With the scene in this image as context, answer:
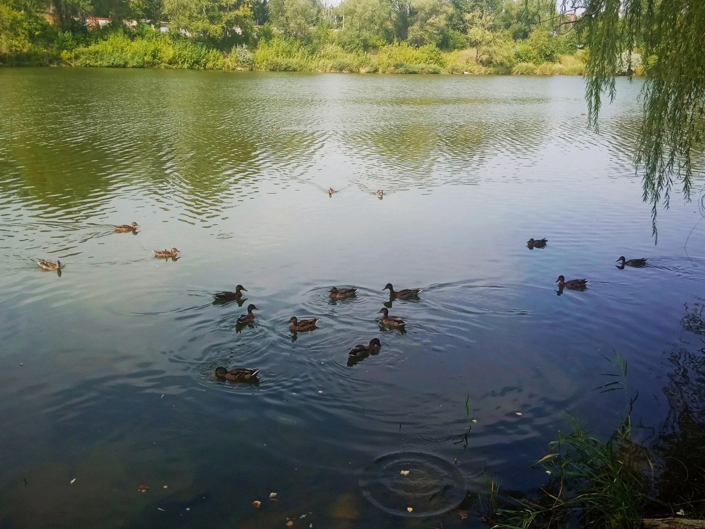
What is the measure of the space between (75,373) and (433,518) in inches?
243

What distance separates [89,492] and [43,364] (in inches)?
142

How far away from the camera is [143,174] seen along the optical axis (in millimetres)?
22819

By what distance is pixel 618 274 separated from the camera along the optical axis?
1357 centimetres

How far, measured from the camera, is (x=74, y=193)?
19913 millimetres

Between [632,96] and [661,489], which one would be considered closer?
[661,489]

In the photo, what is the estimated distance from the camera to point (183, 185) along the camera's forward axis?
21672 mm

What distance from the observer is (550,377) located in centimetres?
940

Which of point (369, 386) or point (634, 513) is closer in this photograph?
point (634, 513)

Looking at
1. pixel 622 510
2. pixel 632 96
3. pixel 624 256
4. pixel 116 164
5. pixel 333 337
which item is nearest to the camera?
pixel 622 510

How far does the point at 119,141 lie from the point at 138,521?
81.5 feet

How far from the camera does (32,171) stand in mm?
22249

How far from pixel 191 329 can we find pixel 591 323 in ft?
24.7

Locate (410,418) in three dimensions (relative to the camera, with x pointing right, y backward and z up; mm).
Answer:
(805, -8343, -2148)

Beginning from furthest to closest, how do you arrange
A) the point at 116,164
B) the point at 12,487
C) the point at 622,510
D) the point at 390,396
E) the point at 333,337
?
the point at 116,164 → the point at 333,337 → the point at 390,396 → the point at 12,487 → the point at 622,510

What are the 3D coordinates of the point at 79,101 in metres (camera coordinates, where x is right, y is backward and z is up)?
(-17.71, -39.19, 10.55)

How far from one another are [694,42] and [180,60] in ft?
238

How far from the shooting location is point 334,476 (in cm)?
719

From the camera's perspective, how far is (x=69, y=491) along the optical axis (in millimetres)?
7024

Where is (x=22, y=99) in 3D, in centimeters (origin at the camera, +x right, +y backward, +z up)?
(-2101, -3864, 1051)

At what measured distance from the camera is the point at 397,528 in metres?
6.35

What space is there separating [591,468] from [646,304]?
240 inches

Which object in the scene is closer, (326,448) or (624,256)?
(326,448)
